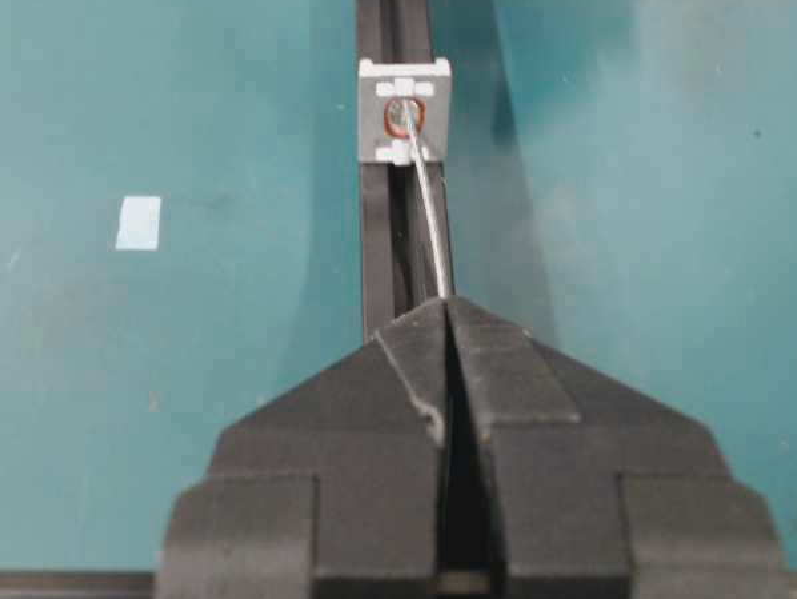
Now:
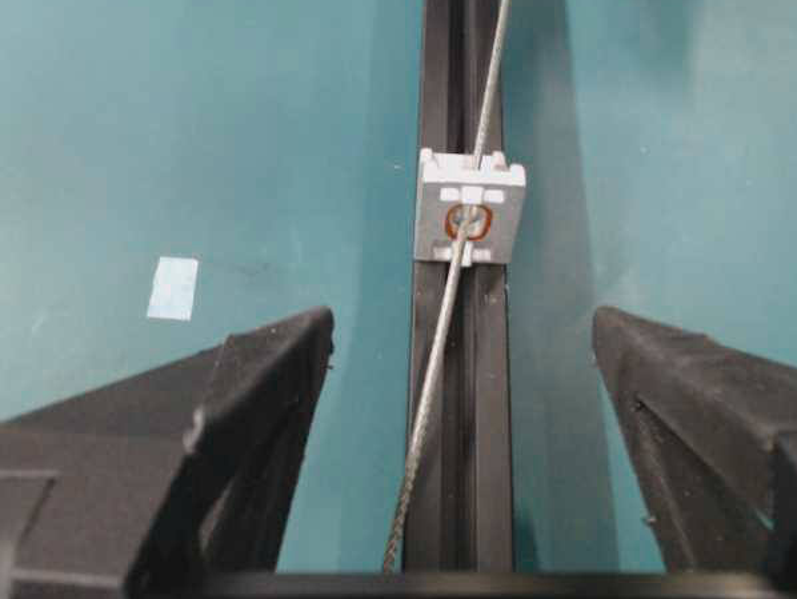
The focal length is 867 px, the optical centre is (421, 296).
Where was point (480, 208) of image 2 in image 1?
[413, 101]
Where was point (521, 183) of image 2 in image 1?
[447, 74]
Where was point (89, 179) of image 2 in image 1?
[51, 133]
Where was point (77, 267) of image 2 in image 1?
[46, 211]
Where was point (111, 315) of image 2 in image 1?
[81, 250]
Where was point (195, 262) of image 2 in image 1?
[157, 199]
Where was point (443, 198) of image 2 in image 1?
[379, 93]
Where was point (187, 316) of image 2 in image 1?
[154, 246]
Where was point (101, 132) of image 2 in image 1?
[59, 91]
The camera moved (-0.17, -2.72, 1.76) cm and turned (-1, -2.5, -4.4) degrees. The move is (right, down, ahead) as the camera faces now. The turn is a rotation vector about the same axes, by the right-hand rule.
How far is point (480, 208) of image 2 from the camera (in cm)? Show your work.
In image 1: (413, 101)
Lens distortion: small
Without the rotation = (413, 101) rotated by (1, 2.5, 4.4) degrees = (466, 86)
Shift in y = 86 − 208 = -122 px
Pixels from centre = 86 − 296 = -210 px
Depth = (focal length × move down − pixels from centre × move ahead) / shift = (867 × (-2.72) − (-210) × 1.76) / (-122) = (-2358.24 − (-369.6)) / (-122) = -1988.64 / (-122) = 16.3 cm
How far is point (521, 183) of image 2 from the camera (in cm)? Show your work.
In image 1: (447, 74)
Lens distortion: small
Without the rotation = (447, 74) rotated by (1, 2.5, 4.4) degrees = (503, 61)
Shift in y = 61 − 183 = -122 px
Pixels from centre = 61 − 296 = -235 px
Depth = (focal length × move down − pixels from centre × move ahead) / shift = (867 × (-2.72) − (-235) × 1.76) / (-122) = (-2358.24 − (-413.6)) / (-122) = -1944.64 / (-122) = 15.9 cm
